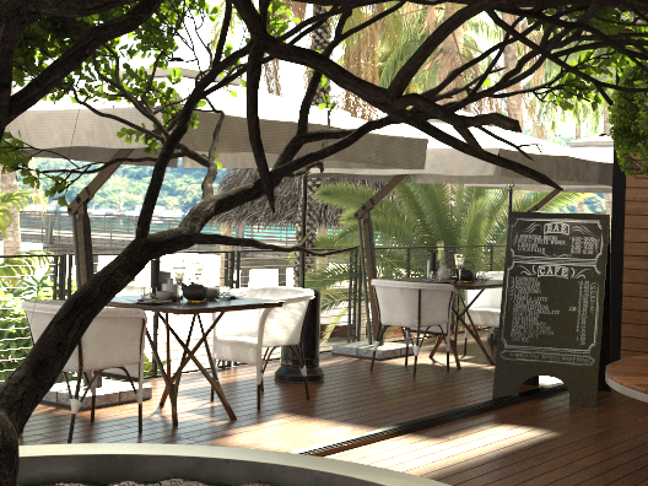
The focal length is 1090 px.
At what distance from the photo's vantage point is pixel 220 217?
88.6 feet

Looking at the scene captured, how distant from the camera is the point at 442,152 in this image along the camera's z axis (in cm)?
846

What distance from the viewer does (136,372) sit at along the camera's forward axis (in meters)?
6.68

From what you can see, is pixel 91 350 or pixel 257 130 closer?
pixel 257 130

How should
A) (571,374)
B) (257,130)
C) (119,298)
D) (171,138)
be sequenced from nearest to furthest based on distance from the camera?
(257,130) < (171,138) < (119,298) < (571,374)

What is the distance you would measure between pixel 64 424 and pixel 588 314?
3.75 meters

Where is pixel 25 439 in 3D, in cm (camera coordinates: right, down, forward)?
(-170, 112, 638)

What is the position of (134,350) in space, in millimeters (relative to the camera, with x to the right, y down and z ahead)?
(-1122, 636, 6574)

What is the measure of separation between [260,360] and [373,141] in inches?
67.3

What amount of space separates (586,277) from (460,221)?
8058mm

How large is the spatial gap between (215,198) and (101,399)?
18.6ft

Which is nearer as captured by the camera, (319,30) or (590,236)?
(590,236)

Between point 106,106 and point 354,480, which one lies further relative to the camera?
point 106,106

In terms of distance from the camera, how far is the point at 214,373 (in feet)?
23.6

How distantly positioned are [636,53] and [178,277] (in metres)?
5.79

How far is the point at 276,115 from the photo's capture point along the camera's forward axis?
624cm

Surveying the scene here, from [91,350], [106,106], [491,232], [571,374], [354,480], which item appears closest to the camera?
[354,480]

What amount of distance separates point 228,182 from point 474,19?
24600mm

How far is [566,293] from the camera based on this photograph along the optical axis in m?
8.03

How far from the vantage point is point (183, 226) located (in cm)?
190

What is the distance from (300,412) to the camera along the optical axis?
7341 millimetres

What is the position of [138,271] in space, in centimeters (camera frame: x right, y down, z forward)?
(-30, 5, 181)

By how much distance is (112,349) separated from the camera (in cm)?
642
